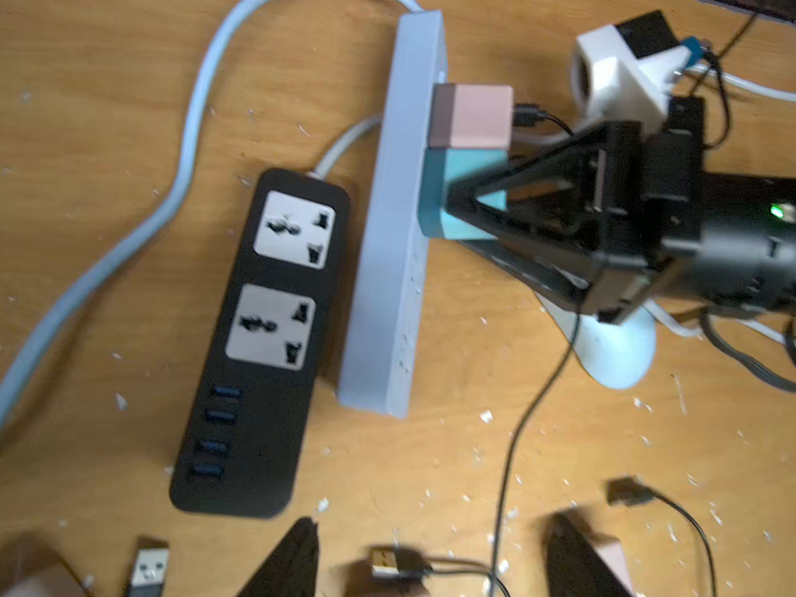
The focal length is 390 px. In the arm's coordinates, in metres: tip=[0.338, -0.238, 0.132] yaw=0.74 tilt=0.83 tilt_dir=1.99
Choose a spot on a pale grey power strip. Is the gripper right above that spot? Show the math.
Pale grey power strip: pixel (382, 339)
Going straight down, the gripper lands at: (348, 487)
Offset right in the picture: about 0.006 m
Offset up in the picture: about 0.064 m
Picture right, in the arm's axes = (cos(yaw), sin(yaw)) = (cos(0.74), sin(0.74)) = (0.738, 0.674)
Picture up, in the arm's axes = (-sin(yaw), cos(yaw)) = (-0.674, 0.738)
Move = offset right * picture right + offset up * picture up = 0.006 * (0.738, 0.674) + 0.064 * (-0.674, 0.738) = (-0.039, 0.051) m
Goal = tip + move = (0.338, -0.238) + (-0.039, 0.051) = (0.299, -0.187) m
Length of the move = sqrt((-0.039)^2 + 0.051^2) = 0.064 m
Lined up (within 0.02 m)? 0.064 >= 0.02, so no
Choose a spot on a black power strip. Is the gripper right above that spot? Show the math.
Black power strip: pixel (243, 440)
Going straight down, the gripper lands at: (348, 487)
Offset right in the picture: about -0.051 m
Offset up in the picture: about 0.021 m
Picture right, in the arm's axes = (cos(yaw), sin(yaw)) = (cos(0.74), sin(0.74)) = (0.738, 0.674)
Picture up, in the arm's axes = (-sin(yaw), cos(yaw)) = (-0.674, 0.738)
Move = offset right * picture right + offset up * picture up = -0.051 * (0.738, 0.674) + 0.021 * (-0.674, 0.738) = (-0.052, -0.019) m
Goal = tip + move = (0.338, -0.238) + (-0.052, -0.019) = (0.286, -0.257) m
Length of the move = sqrt((-0.052)^2 + (-0.019)^2) = 0.055 m
Lined up (within 0.02 m)? 0.055 >= 0.02, so no
